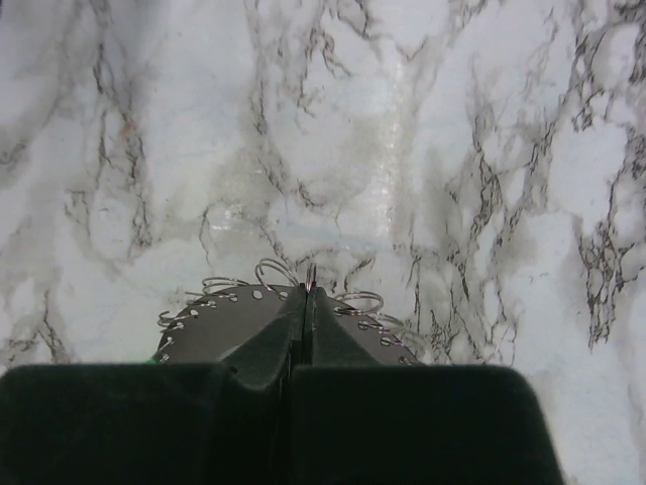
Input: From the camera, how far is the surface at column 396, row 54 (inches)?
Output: Estimated at 9.0 inches.
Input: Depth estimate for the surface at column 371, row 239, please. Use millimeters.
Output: Depth: 226 millimeters.
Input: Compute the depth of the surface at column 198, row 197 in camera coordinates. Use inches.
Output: Looks like 9.1 inches.
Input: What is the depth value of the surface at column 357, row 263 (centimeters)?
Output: That's 22.6 centimeters.
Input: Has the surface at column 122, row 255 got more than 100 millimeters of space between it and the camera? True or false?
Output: True.
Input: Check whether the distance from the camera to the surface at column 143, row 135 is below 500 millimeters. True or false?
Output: True.
